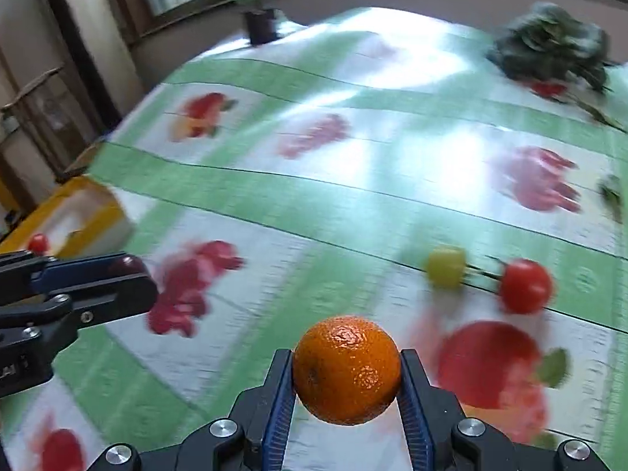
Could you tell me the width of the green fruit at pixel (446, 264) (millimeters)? Just about 23 millimeters.
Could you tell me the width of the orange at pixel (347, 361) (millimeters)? Just about 33 millimeters.
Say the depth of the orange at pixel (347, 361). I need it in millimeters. Looks like 101 millimeters.
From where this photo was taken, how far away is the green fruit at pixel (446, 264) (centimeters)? About 19.2 centimeters.
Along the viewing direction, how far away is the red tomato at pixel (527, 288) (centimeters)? Around 16.2 centimeters.
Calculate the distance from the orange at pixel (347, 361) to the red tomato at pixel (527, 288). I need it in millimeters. Best guess: 113 millimeters.
